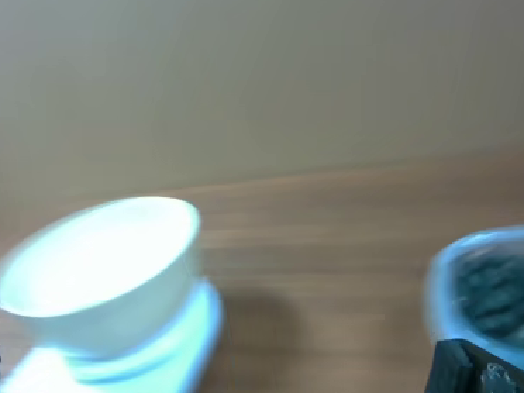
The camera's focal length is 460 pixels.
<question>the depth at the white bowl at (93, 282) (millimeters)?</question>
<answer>438</answer>
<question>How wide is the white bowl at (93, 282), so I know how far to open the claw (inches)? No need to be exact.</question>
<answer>5</answer>
